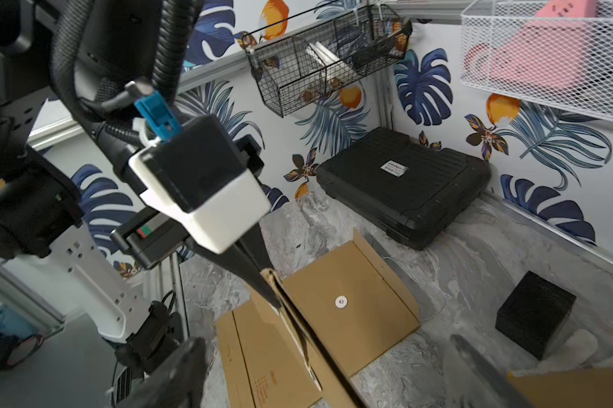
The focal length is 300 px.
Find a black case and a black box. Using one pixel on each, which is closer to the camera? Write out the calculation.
Black case: at (414, 203), depth ≈ 65.3 cm
Black box: at (535, 309), depth ≈ 46.2 cm
Compare the depths: 46.2 < 65.3
Closer to the camera: black box
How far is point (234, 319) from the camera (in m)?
0.622
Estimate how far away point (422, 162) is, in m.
0.762
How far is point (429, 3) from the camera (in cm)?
63.4
